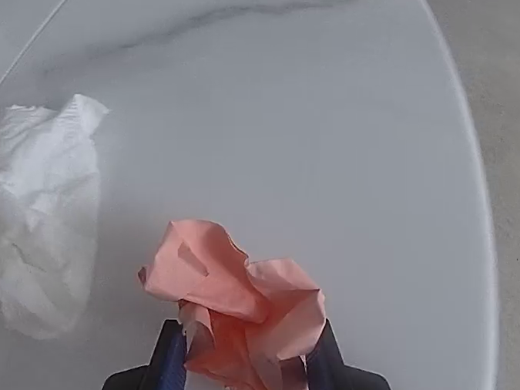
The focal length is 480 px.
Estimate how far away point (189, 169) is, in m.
0.173
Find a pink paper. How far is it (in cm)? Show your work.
Location: (252, 319)
Edge pixels: (209, 376), (291, 259)
Size in the image = √((291 − 209)² + (376 − 259)²) = 143 px
Physical size ≈ 3.7 cm
Depth = focal length × physical size ÷ size in the image = 480 × 3.7 ÷ 143 = 12.4 cm
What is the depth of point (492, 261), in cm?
14.6
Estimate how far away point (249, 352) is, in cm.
11.3
